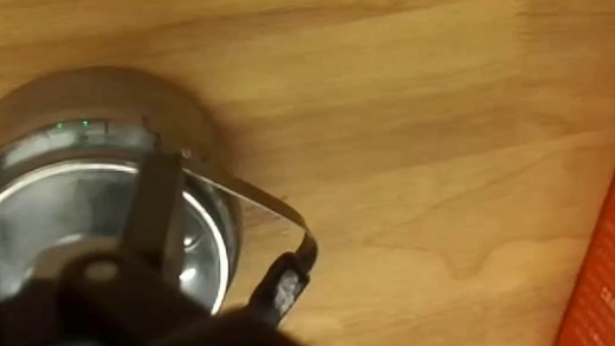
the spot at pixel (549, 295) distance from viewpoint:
46.1 cm
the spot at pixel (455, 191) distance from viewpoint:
41.5 cm
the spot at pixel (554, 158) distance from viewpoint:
41.8 cm
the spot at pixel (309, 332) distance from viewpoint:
43.9 cm
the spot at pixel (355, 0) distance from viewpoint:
35.7 cm
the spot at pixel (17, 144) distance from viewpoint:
28.7 cm
